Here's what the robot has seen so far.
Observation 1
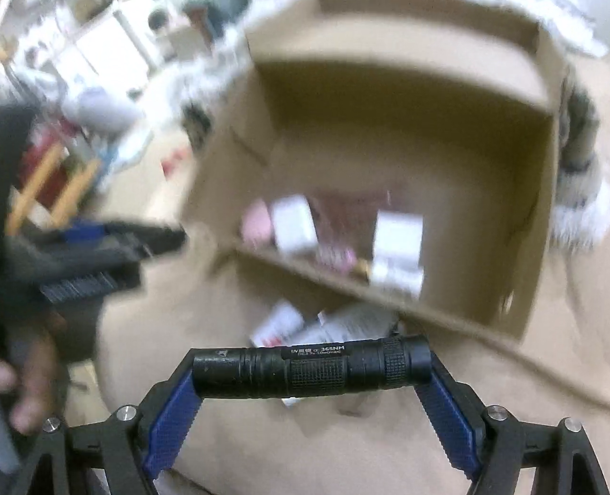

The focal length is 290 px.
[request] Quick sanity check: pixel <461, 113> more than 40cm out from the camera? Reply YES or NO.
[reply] NO
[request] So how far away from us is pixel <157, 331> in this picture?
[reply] The distance between the lens and pixel <157, 331> is 29.6cm.
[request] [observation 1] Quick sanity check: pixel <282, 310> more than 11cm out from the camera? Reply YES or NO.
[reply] YES
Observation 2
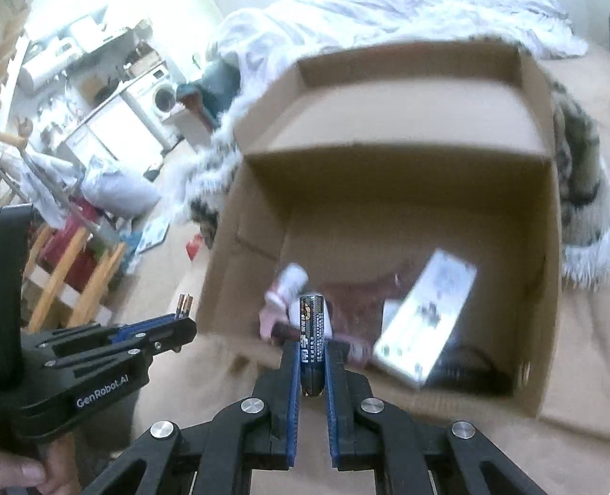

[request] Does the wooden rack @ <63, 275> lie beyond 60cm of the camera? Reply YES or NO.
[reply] YES
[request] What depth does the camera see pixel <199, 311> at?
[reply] The z-distance from the camera to pixel <199, 311> is 25.9cm.
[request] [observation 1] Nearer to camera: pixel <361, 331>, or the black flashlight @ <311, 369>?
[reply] Between pixel <361, 331> and the black flashlight @ <311, 369>, the one that comes first in depth is the black flashlight @ <311, 369>.
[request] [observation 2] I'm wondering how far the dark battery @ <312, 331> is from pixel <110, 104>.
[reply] The vector from pixel <110, 104> to the dark battery @ <312, 331> has a length of 288.7cm.
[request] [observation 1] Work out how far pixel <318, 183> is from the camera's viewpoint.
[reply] The camera depth at pixel <318, 183> is 31.8cm.
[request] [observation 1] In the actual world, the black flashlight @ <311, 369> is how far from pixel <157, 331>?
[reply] The black flashlight @ <311, 369> and pixel <157, 331> are 26.9cm apart.
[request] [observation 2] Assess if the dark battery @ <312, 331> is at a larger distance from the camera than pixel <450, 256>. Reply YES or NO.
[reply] NO
